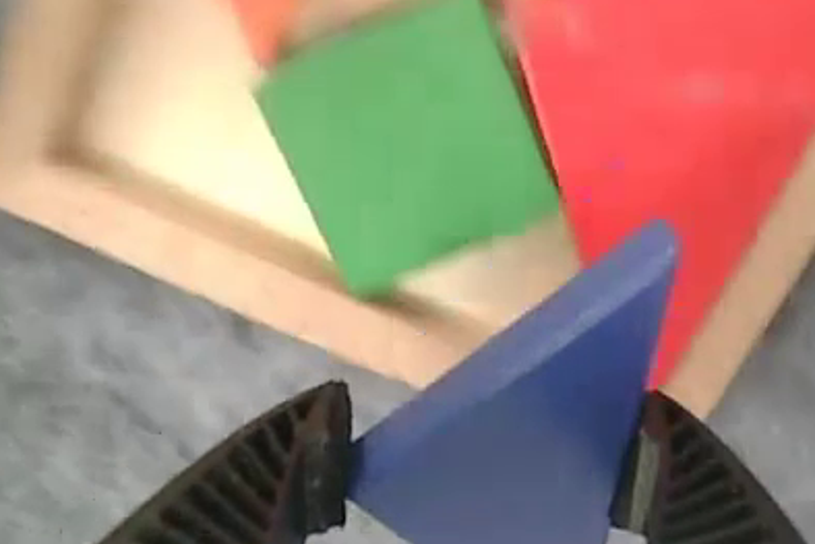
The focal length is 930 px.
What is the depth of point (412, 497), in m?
0.116
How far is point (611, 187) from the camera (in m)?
0.141
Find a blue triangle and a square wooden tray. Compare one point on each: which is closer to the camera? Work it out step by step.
Blue triangle: at (493, 470), depth ≈ 11.5 cm
Square wooden tray: at (125, 139), depth ≈ 14.6 cm
Compare the depths: 11.5 < 14.6
Closer: blue triangle
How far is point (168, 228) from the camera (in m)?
0.144
